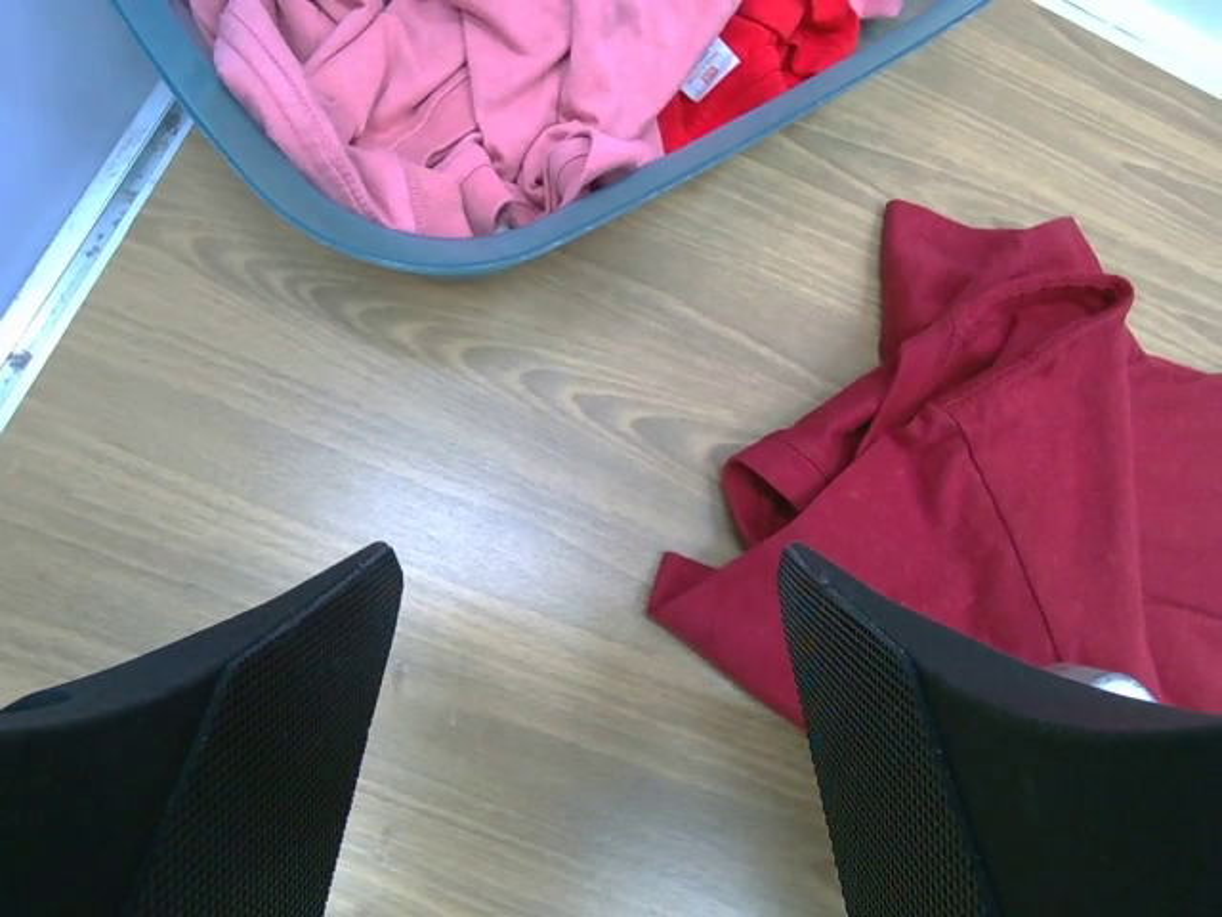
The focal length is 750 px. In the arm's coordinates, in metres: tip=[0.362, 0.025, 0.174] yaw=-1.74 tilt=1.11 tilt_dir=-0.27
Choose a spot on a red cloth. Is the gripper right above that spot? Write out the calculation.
Red cloth: at (1016, 478)
Spot straight below the gripper: (527, 599)
Offset right in the picture ≈ 0.193 m
Offset up in the picture ≈ 0.047 m
Picture right, in the arm's axes = (cos(yaw), sin(yaw)) = (cos(-1.74), sin(-1.74)) = (-0.168, -0.986)
Picture up, in the arm's axes = (-sin(yaw), cos(yaw)) = (0.986, -0.168)
Move = offset right × picture right + offset up × picture up = 0.193 × (-0.168, -0.986) + 0.047 × (0.986, -0.168) = (0.014, -0.198) m
Goal = tip + move = (0.362, 0.025) + (0.014, -0.198) = (0.376, -0.173) m
Distance to move = √(0.014² + (-0.198)²) = 0.198 m
Lined up (within 0.02 m)? 0.198 ≥ 0.02, so no
